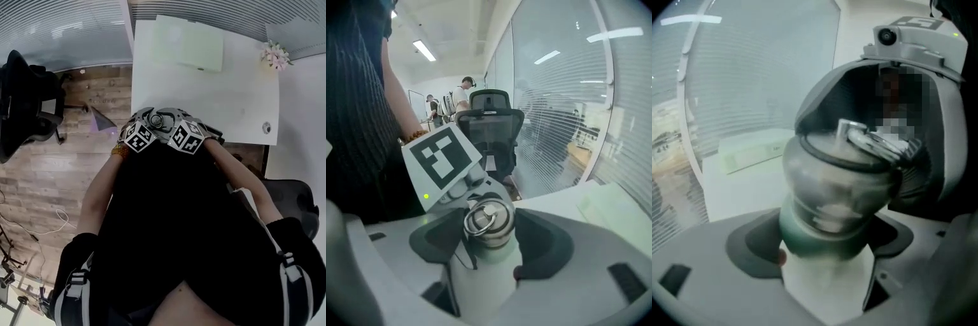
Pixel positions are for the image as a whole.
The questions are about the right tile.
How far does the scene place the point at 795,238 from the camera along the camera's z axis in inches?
2.99

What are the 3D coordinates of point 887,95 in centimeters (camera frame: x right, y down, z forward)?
(8.0, -7.8, 7.7)

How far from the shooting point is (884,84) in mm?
69

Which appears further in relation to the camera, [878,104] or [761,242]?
[878,104]

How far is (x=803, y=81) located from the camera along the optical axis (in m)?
0.570

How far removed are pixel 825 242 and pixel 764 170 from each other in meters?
0.240

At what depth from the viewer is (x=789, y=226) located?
80 mm

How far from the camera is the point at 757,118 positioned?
17.79 inches

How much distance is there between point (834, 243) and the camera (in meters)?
0.066

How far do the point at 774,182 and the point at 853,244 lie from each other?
0.196 metres

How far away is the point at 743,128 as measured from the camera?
16.14 inches

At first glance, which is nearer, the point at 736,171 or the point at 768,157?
the point at 736,171

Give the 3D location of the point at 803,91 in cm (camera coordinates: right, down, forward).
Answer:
(-9.1, -52.9, 61.4)

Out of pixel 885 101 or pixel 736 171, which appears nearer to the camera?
pixel 885 101

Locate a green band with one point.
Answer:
[804, 239]

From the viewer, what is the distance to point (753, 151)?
25.3 centimetres

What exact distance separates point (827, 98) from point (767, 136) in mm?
342

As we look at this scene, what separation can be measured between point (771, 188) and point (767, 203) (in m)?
0.041
